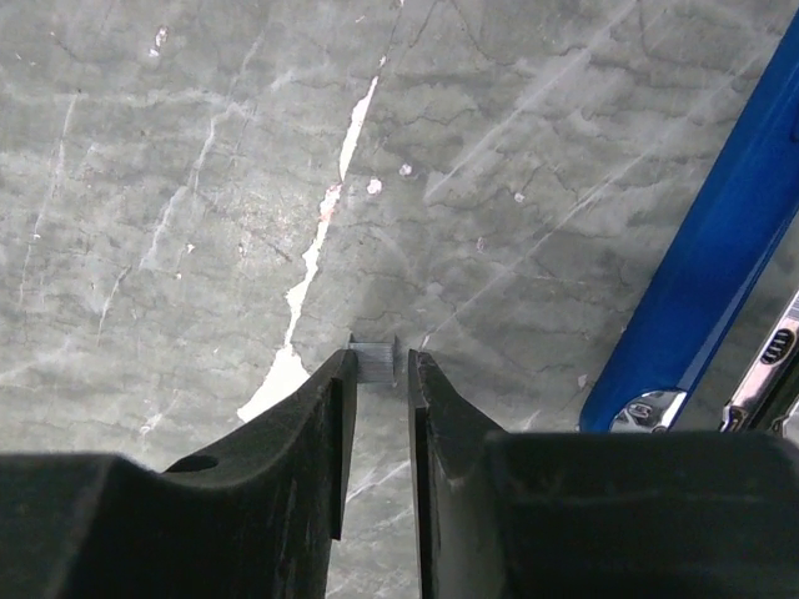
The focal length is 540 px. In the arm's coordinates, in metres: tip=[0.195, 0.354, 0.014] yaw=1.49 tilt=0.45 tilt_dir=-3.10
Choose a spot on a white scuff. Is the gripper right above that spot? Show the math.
White scuff: at (289, 368)
Going straight down, the gripper lands at: (384, 355)
Offset right in the image ~ -0.029 m
Offset up in the image ~ -0.006 m
Image right, in the arm's axes = (cos(yaw), sin(yaw)) = (cos(1.49), sin(1.49)) = (0.081, 0.997)
Image up, in the arm's axes = (-sin(yaw), cos(yaw)) = (-0.997, 0.081)
Move = offset right * image right + offset up * image up = -0.029 * (0.081, 0.997) + (-0.006) * (-0.997, 0.081) = (0.004, -0.029) m
Target = tip + move = (0.195, 0.354) + (0.004, -0.029) = (0.199, 0.325) m
Length of the move = sqrt(0.004**2 + (-0.029)**2) = 0.029 m
Lined up (within 0.02 m)? 0.029 >= 0.02, so no
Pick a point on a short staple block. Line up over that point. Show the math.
Short staple block: at (373, 355)
Going straight down, the gripper lands at: (384, 355)
Offset right in the image ~ -0.003 m
Offset up in the image ~ 0.001 m
Image right, in the arm's axes = (cos(yaw), sin(yaw)) = (cos(1.49), sin(1.49)) = (0.081, 0.997)
Image up, in the arm's axes = (-sin(yaw), cos(yaw)) = (-0.997, 0.081)
Move = offset right * image right + offset up * image up = -0.003 * (0.081, 0.997) + 0.001 * (-0.997, 0.081) = (-0.001, -0.003) m
Target = tip + move = (0.195, 0.354) + (-0.001, -0.003) = (0.194, 0.351) m
Length of the move = sqrt((-0.001)**2 + (-0.003)**2) = 0.003 m
Lined up to begin with (within 0.02 m)? 0.003 < 0.02, so yes
